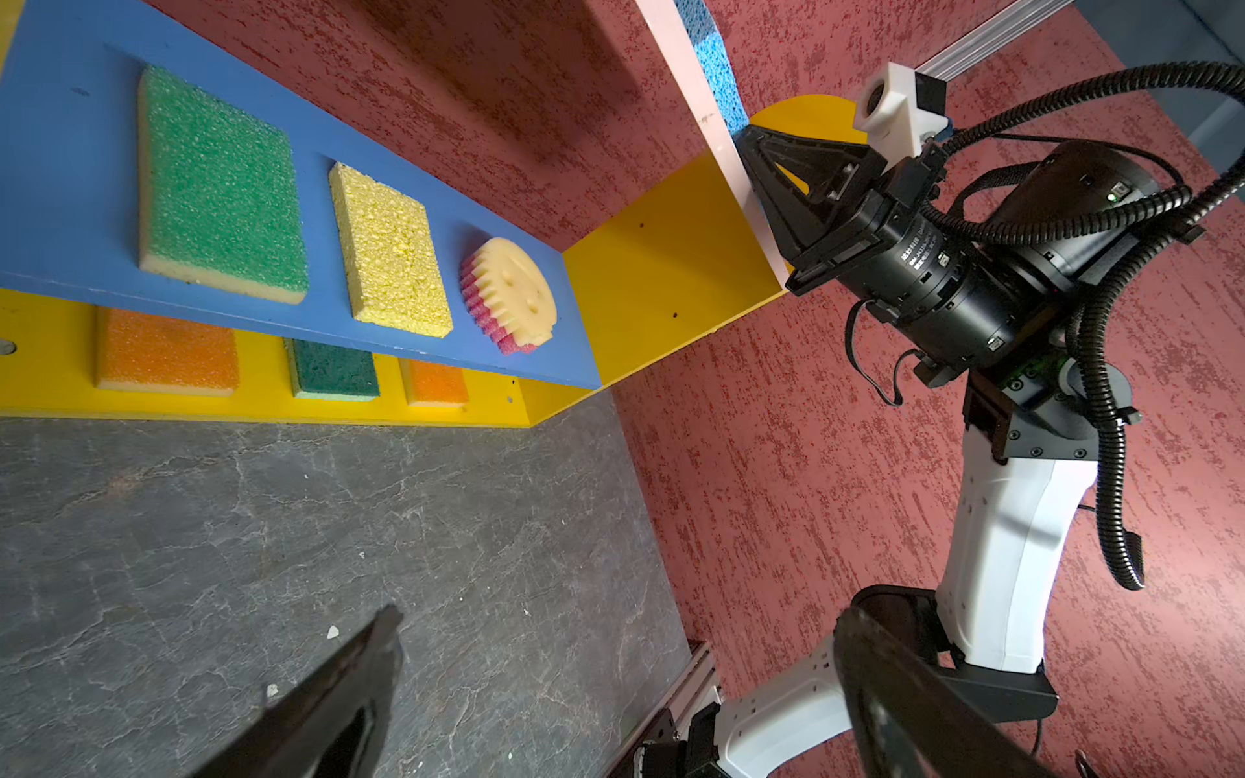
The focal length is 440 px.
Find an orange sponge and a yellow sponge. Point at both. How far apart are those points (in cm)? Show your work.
Orange sponge: pixel (434, 382), depth: about 49.6 cm
Yellow sponge: pixel (382, 220), depth: about 34.5 cm
Difference across the image: about 12.0 cm
Depth difference = 49.6 - 34.5 = 15.1 cm
Total distance = sqrt(difference across the image^2 + depth difference^2) = sqrt(12.0^2 + 15.1^2) = 19.3 cm
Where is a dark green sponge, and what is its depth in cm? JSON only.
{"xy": [331, 371], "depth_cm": 39.9}
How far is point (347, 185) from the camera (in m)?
0.329
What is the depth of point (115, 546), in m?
0.271
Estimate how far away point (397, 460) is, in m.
0.453
